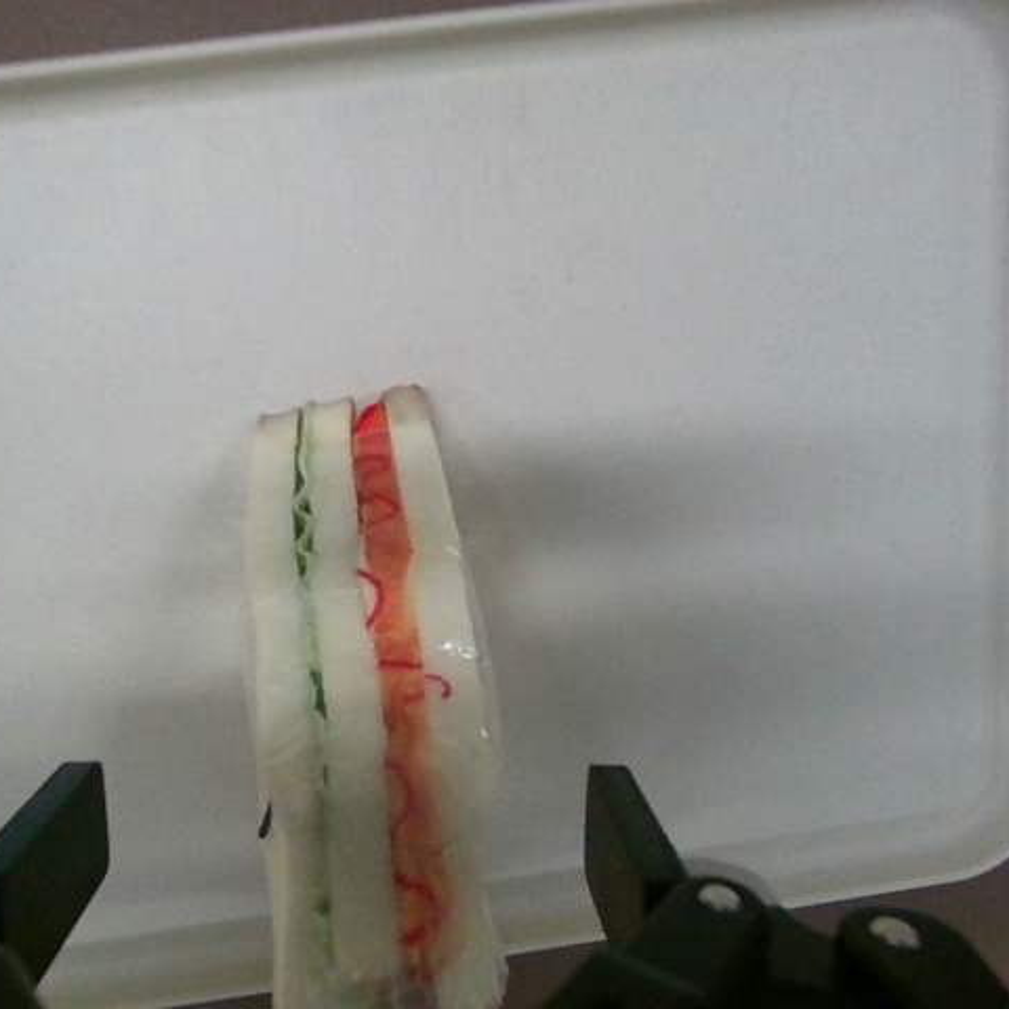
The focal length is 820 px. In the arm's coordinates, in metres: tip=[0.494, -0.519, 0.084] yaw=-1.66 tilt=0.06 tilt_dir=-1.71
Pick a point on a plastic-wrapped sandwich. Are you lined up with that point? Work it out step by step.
Plastic-wrapped sandwich: pixel (377, 751)
Spot straight below the gripper: (353, 776)
Gap right in the image ≈ 0.006 m
Gap up in the image ≈ 0.006 m
Image right, in the arm's axes = (cos(yaw), sin(yaw)) = (cos(-1.66), sin(-1.66)) = (-0.089, -0.996)
Image up, in the arm's axes = (-sin(yaw), cos(yaw)) = (0.996, -0.089)
Move = gap right × image right + gap up × image up = 0.006 × (-0.089, -0.996) + 0.006 × (0.996, -0.089) = (0.005, -0.007) m
New position = tip + move = (0.494, -0.519) + (0.005, -0.007) = (0.499, -0.526) m
Distance to move = √(0.005² + (-0.007)²) = 0.009 m
Lined up (within 0.02 m)? 0.009 < 0.02, so yes
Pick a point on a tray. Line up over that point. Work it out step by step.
Tray: pixel (717, 272)
Spot straight below the gripper: (353, 776)
Gap right in the image ≈ 0.103 m
Gap up in the image ≈ 0.108 m
Image right, in the arm's axes = (cos(yaw), sin(yaw)) = (cos(-1.66), sin(-1.66)) = (-0.089, -0.996)
Image up, in the arm's axes = (-sin(yaw), cos(yaw)) = (0.996, -0.089)
Move = gap right × image right + gap up × image up = 0.103 × (-0.089, -0.996) + 0.108 × (0.996, -0.089) = (0.098, -0.112) m
New position = tip + move = (0.494, -0.519) + (0.098, -0.112) = (0.592, -0.631) m
Distance to move = √(0.098² + (-0.112)²) = 0.149 m
Lined up to begin with (within 0.02 m)? 0.149 ≥ 0.02, so no
